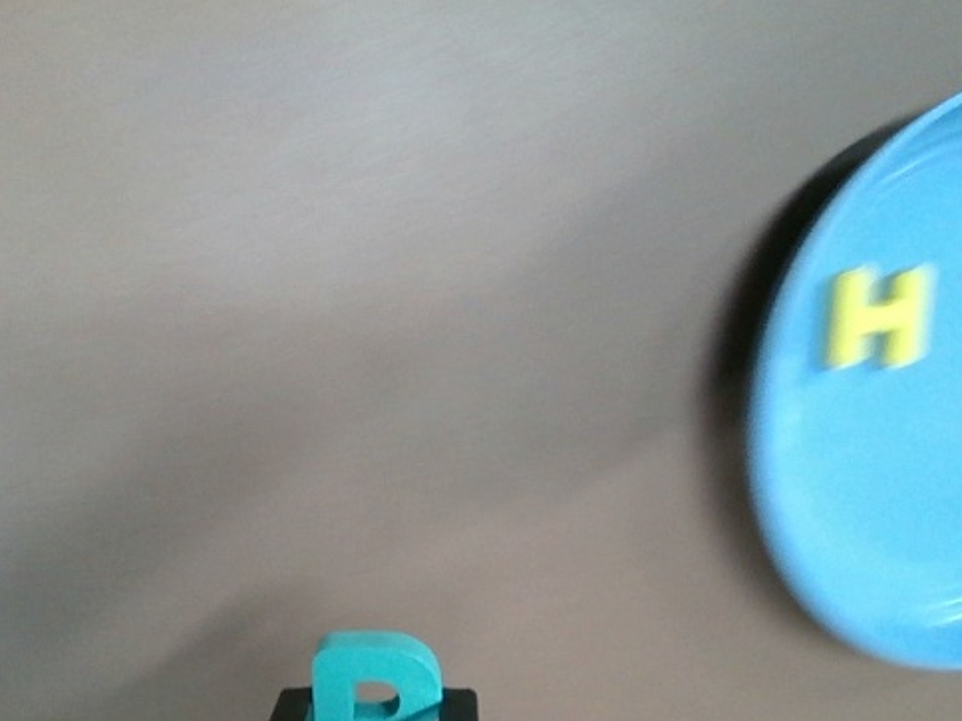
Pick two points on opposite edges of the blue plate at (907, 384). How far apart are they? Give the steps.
Real size ≈ 17.4 cm
Opposite edges: (903, 128), (903, 662)
Apparent size = 662 - 128 = 534 px
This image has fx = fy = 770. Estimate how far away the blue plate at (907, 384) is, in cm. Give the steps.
Depth = focal length · real size / apparent size = 770 · 17.4 / 534 = 25.1 cm
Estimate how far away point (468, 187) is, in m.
0.224
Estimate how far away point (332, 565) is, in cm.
24.0
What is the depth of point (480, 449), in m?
0.242
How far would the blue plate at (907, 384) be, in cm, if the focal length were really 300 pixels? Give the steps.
Depth = focal length · real size / apparent size = 300 · 17.4 / 534 = 9.8 cm
